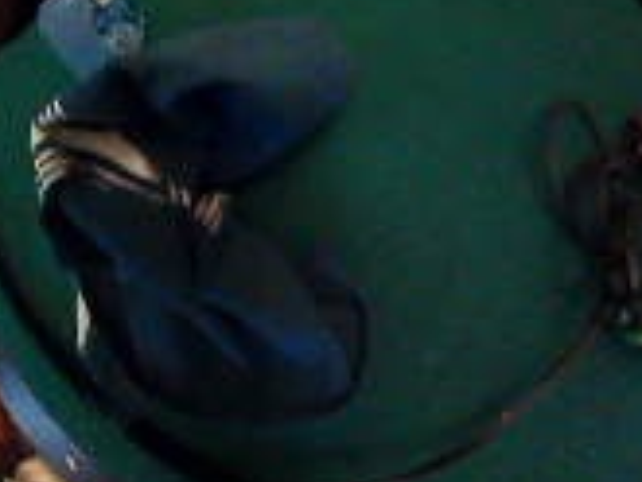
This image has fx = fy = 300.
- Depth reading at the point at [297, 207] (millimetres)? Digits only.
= 221
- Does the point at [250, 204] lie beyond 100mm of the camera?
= yes
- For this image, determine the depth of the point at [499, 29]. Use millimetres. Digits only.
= 227
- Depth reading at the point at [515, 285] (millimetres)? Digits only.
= 206
